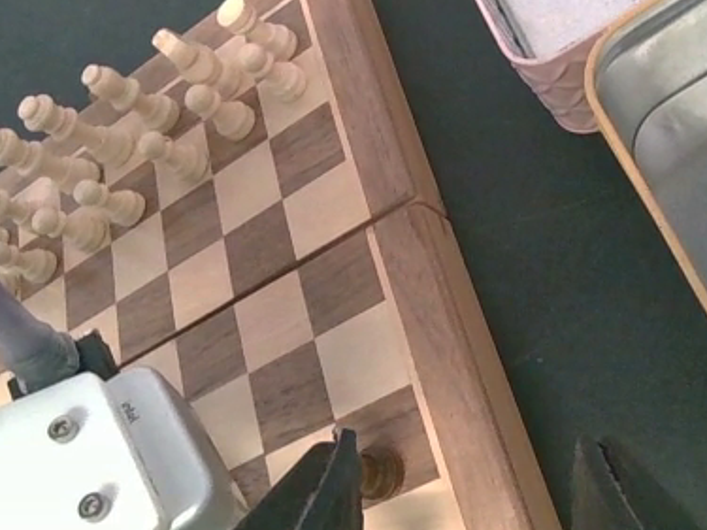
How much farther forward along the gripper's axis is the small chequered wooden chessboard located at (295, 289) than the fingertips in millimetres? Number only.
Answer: 156
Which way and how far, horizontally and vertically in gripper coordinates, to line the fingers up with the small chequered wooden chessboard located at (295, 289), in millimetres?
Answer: 59 to the left, 65 down
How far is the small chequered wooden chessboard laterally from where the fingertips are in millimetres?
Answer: 59 to the left
